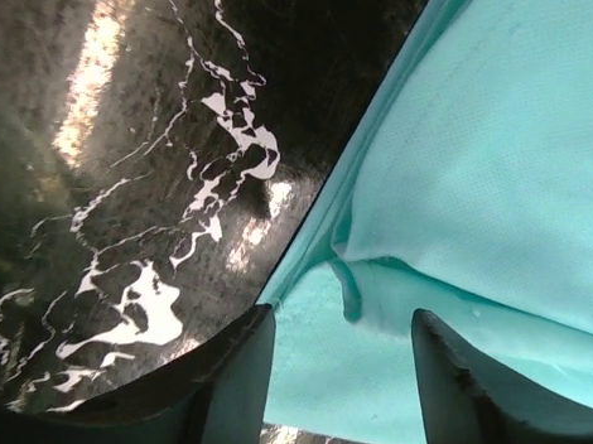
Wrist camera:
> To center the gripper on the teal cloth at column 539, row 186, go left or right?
right
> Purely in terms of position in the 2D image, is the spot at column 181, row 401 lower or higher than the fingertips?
Lower
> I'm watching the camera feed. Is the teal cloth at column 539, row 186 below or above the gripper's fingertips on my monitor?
Above
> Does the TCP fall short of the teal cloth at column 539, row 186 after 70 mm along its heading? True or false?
False
